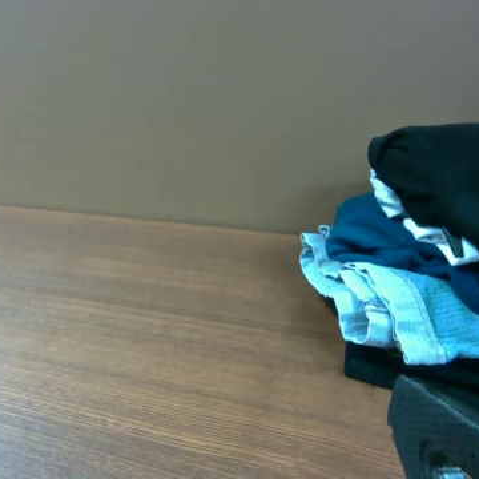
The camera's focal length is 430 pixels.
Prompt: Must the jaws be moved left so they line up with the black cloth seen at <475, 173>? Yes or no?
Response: No.

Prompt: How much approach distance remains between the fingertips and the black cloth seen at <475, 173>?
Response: Approx. 0.278 m.

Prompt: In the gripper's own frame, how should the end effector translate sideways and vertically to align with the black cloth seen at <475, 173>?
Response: Right: 0.236 m, then down: 0.028 m.

